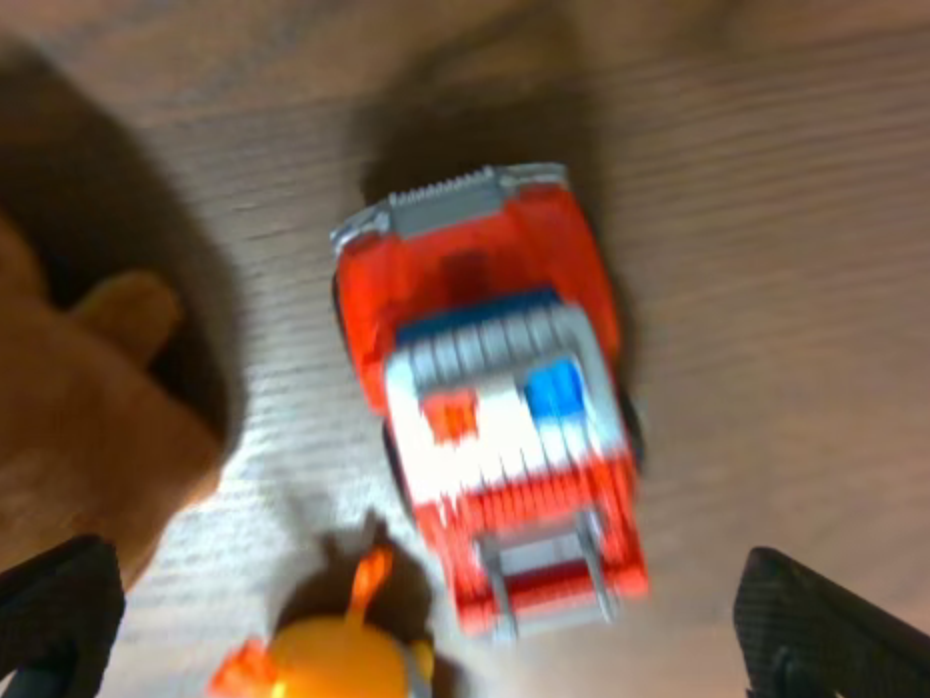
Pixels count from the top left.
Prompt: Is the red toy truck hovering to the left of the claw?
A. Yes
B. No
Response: B. No

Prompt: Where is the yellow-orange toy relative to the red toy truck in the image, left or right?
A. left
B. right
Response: A. left

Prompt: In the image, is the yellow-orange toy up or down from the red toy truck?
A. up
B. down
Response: B. down

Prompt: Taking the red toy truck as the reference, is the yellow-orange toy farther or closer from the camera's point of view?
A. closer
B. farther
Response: B. farther

